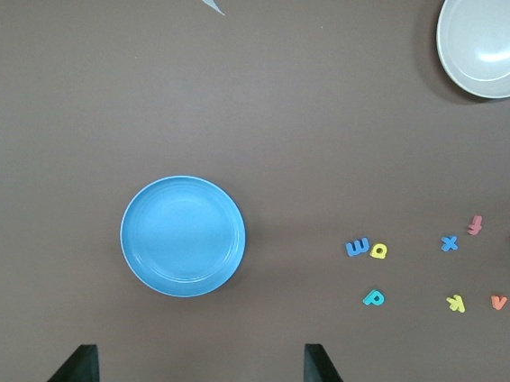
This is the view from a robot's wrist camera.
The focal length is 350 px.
The distance separating the blue plate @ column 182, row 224 from the fingertips is 41.5 centimeters.
